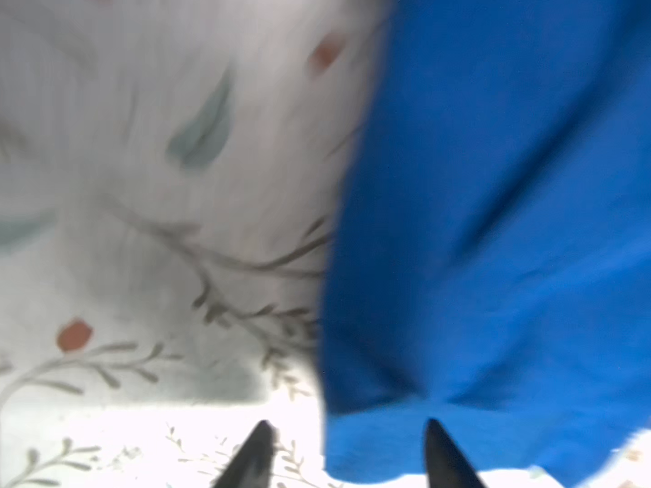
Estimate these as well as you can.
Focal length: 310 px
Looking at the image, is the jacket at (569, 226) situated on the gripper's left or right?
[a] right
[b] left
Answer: [a]
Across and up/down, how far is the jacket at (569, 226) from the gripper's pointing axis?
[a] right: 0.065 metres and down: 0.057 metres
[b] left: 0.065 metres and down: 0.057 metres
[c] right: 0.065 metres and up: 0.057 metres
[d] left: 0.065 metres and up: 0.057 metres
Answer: [c]
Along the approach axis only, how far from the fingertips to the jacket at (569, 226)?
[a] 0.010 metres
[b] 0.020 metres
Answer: [b]
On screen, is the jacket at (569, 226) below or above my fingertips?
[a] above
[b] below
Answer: [a]
